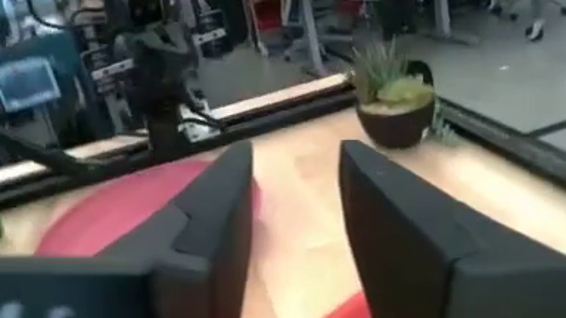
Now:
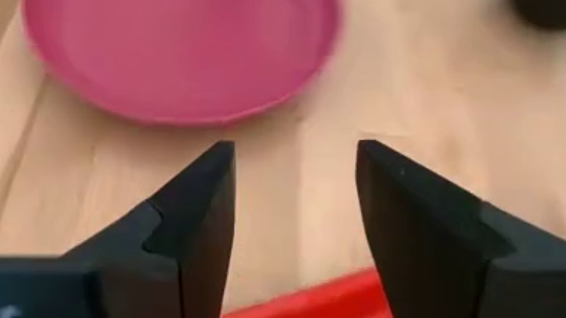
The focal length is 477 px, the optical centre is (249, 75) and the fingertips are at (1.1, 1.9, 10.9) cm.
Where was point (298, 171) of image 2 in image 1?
[266, 291]
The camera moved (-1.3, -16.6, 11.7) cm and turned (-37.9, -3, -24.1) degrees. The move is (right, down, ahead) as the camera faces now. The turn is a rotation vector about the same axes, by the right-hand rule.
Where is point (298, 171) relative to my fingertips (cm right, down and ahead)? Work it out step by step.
Same point in image 1: (266, 291)
Lens distortion: small
Without the rotation = (266, 291) rotated by (37.9, 3, 24.1) degrees = (270, -37)
Disparity in y = -37 - 171 = -208 px
Pixels from centre = -37 - 75 = -112 px
Depth = (focal length × move down - pixels from centre × move ahead) / disparity = (477 × (-16.6) - (-112) × 11.7) / (-208) = (-7918.2 - (-1310.4)) / (-208) = -6607.8 / (-208) = 31.8 cm
Right of the camera = (x - centre x) × depth / focal length = (298 - 249) × 31.8 / 477 = 3.3 cm
Down from the camera = (y - centre y) × depth / focal length = (171 - 75) × 31.8 / 477 = 6.4 cm
Offset = (right, down, depth) - fingertips = (3.3, 6.4, 31.8) - (1.1, 1.9, 10.9) = (2.2, 4.5, 20.9) cm
Would the fingertips close on that exact spot? no
